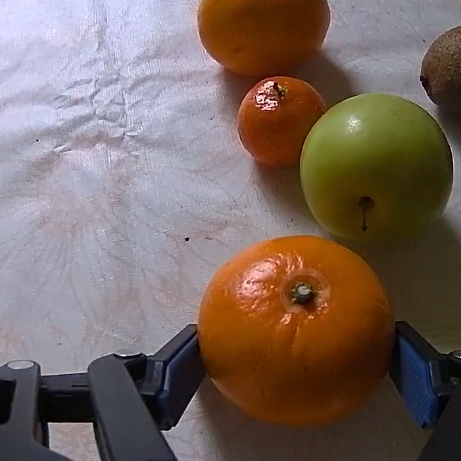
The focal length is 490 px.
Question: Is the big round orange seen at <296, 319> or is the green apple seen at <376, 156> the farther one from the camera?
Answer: the green apple

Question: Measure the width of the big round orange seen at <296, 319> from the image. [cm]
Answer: 5.2 centimetres

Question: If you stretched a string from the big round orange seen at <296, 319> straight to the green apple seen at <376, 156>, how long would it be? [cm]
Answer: 6.1 centimetres

